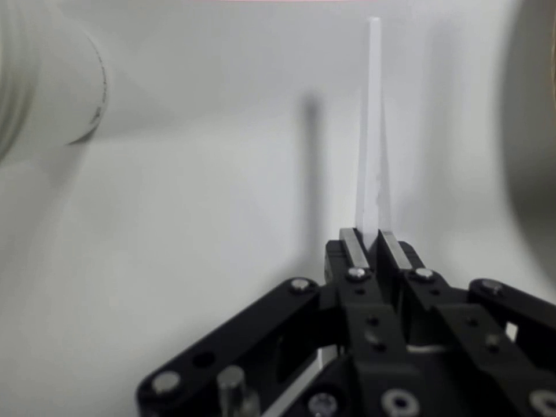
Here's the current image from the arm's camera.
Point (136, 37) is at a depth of 7 inches.
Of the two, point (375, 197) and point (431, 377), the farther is point (375, 197).
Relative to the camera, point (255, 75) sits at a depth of 8 inches.
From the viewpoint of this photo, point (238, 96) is 8 inches away.
